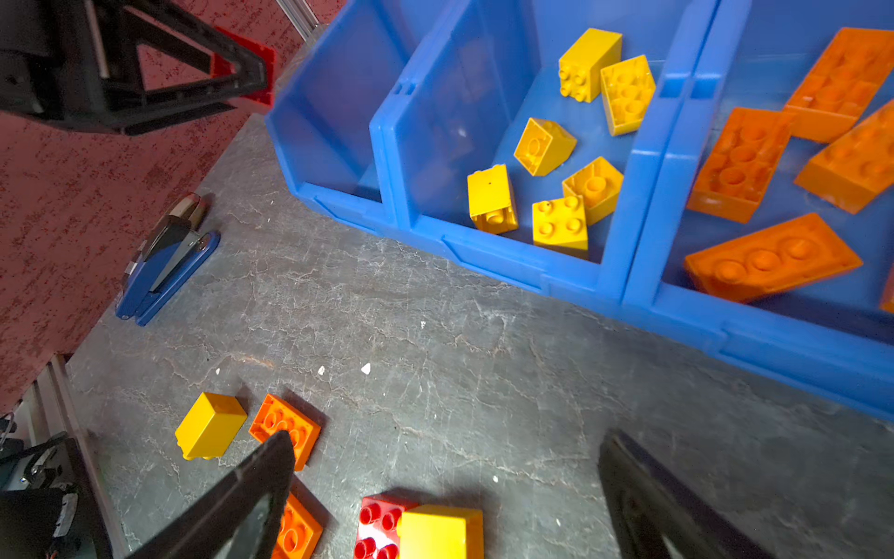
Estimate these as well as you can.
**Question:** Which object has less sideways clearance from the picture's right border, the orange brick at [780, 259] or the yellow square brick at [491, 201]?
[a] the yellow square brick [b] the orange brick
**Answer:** [b]

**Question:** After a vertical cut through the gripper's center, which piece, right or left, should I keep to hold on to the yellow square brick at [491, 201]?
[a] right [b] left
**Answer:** [a]

